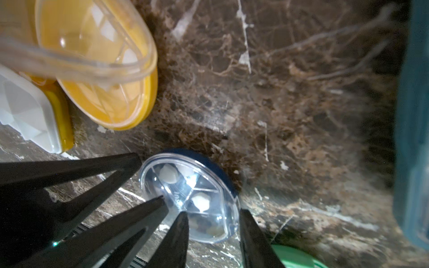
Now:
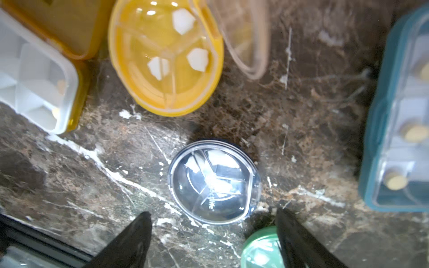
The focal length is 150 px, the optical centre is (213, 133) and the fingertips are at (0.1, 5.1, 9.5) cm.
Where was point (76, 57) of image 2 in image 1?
[41, 83]
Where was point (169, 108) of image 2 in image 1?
[115, 123]
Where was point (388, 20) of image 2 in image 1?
out of view
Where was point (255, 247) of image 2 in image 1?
out of view
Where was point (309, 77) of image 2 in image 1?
[281, 46]
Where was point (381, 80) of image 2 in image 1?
[415, 26]
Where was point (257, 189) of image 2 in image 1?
[233, 207]
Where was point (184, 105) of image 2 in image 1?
[128, 117]
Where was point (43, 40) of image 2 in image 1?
[17, 74]
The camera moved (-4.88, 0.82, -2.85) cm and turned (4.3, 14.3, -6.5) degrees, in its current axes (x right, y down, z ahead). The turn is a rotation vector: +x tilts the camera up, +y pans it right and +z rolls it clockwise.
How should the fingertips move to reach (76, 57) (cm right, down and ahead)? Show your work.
Same point in image 1: (41, 83)
Lens distortion: small
Without the rotation = (41, 83) rotated by (-4.3, -14.3, 6.5) degrees = (-63, 48)
Parallax in x = -63 − 76 = -139 px
Pixels from centre = -63 − 213 = -276 px
Depth = (focal length × move right − pixels from centre × move ahead) ÷ parallax = (150 × (-4.88) − (-276) × (-2.85)) ÷ (-139) = (-732 − 786.6) ÷ (-139) = -1518.6 ÷ (-139) = 10.9 cm
Right of the camera ≈ -10.0 cm
Down from the camera ≈ -5.2 cm
From the fingertips = (right, down, depth) − fingertips = (-10.0, -5.2, 10.9) − (0.1, 5.1, 9.5) = (-10.1, -10.3, 1.4) cm
Between the fingers? no
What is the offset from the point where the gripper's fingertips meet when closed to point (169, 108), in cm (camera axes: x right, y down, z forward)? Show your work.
Same point in image 1: (115, 123)
Lens distortion: small
Without the rotation = (115, 123) rotated by (-4.3, -14.3, 6.5) degrees = (52, 117)
Parallax in x = 52 − 169 = -117 px
Pixels from centre = 52 − 213 = -161 px
Depth = (focal length × move right − pixels from centre × move ahead) ÷ parallax = (150 × (-4.88) − (-161) × (-2.85)) ÷ (-117) = (-732 − 458.85) ÷ (-117) = -1190.85 ÷ (-117) = 10.2 cm
Right of the camera ≈ -3.0 cm
Down from the camera ≈ -1.5 cm
From the fingertips = (right, down, depth) − fingertips = (-3.0, -1.5, 10.2) − (0.1, 5.1, 9.5) = (-3.1, -6.6, 0.7) cm
Between the fingers? no
